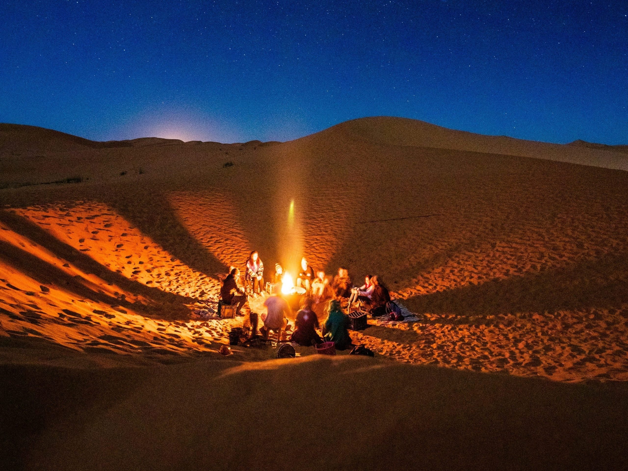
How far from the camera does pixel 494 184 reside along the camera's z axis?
1507cm

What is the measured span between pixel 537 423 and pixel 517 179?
50.0 ft

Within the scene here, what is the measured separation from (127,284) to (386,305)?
20.3 feet

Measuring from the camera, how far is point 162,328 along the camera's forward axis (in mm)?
6293

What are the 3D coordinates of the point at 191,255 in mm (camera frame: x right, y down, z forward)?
(-3870, 634, 11047)

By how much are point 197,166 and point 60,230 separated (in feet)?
49.9

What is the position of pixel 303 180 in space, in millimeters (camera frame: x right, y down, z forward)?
(-581, -2999, 18969)

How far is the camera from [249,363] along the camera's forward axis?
3.71 metres

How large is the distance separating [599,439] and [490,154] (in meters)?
22.5

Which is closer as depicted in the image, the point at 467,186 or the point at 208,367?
the point at 208,367

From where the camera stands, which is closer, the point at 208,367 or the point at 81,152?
the point at 208,367

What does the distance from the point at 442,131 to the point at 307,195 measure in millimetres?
36423

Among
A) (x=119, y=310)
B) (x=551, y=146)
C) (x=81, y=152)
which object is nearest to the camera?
(x=119, y=310)

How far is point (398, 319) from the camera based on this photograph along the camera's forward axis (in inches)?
298

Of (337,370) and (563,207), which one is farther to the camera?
(563,207)

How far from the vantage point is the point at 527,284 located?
27.3ft

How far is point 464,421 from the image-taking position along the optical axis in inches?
93.7

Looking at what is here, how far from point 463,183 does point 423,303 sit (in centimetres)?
926

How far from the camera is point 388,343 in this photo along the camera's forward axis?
6.84 meters

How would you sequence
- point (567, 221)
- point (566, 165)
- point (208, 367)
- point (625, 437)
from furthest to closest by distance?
1. point (566, 165)
2. point (567, 221)
3. point (208, 367)
4. point (625, 437)

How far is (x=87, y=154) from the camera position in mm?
37031

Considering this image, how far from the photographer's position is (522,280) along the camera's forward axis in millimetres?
8523

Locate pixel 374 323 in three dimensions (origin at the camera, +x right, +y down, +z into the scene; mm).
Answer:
(1366, 1980, 7867)
